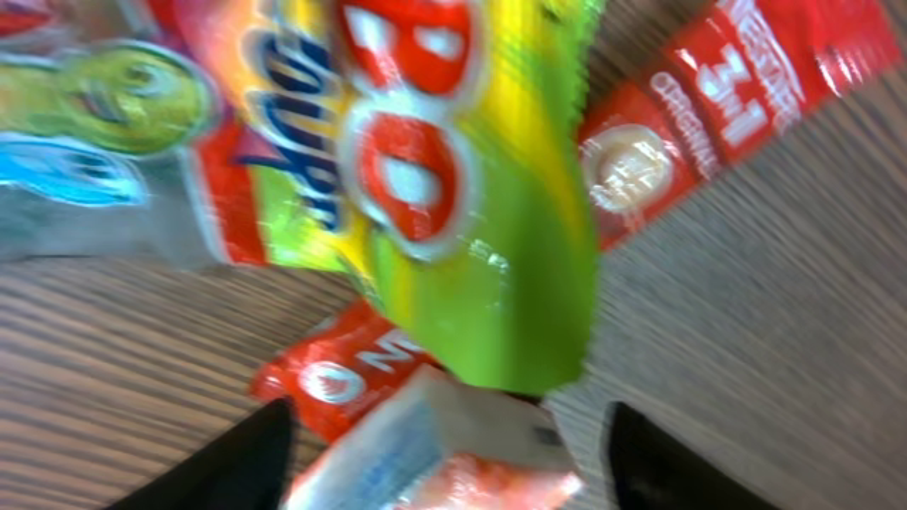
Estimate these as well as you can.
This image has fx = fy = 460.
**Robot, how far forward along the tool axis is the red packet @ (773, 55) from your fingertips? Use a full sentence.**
The approach depth from the fingertips to the red packet @ (773, 55) is about 1.1 in.

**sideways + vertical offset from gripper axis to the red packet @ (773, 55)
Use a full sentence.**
To center the red packet @ (773, 55) on the tool axis, the gripper moves 2.6 in right and 2.7 in up.

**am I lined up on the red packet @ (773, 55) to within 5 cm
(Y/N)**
N

